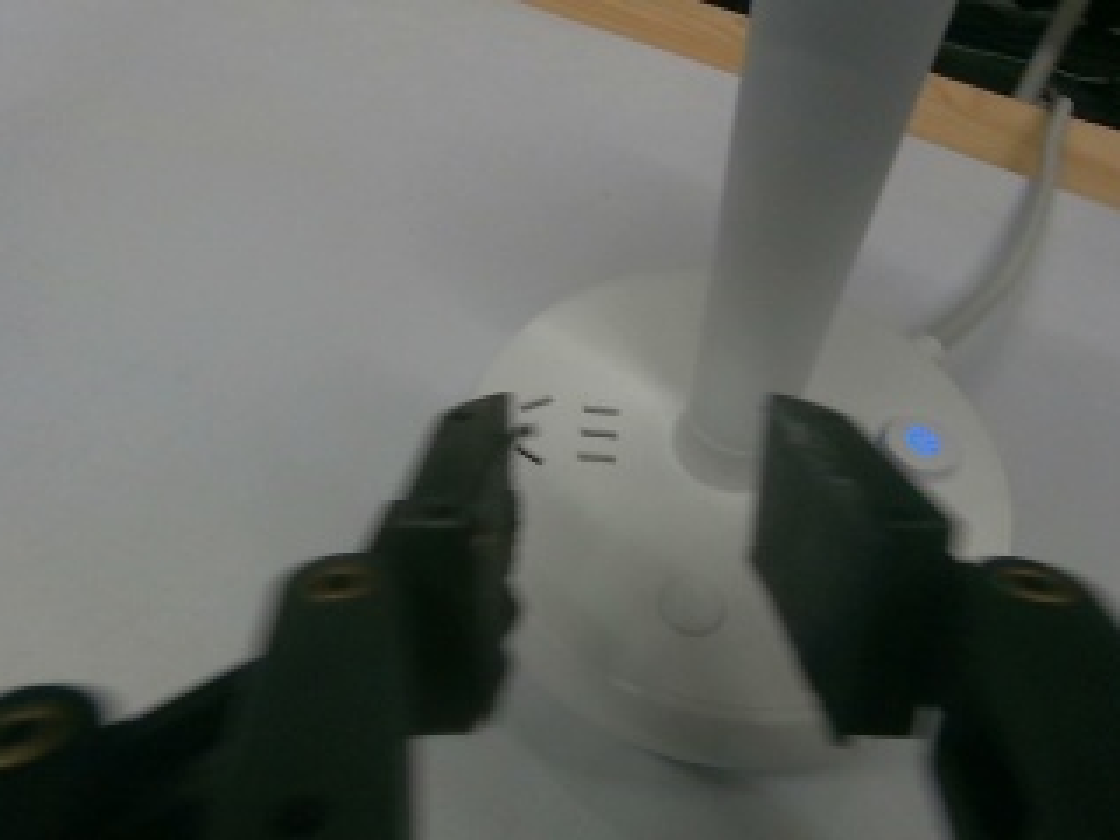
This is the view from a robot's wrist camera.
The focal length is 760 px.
<question>Suppose a pointer is wrongly resting on the small blue-lit button at (915, 442) instead of the round button at (691, 600). To fix it, should it slide left or right in the picture?</question>
<answer>left</answer>
<question>If a card slides sideways across the lens and the small blue-lit button at (915, 442) is still visible after the round button at (691, 600) is hidden, which side did the card come from, left or right?</question>
<answer>left</answer>
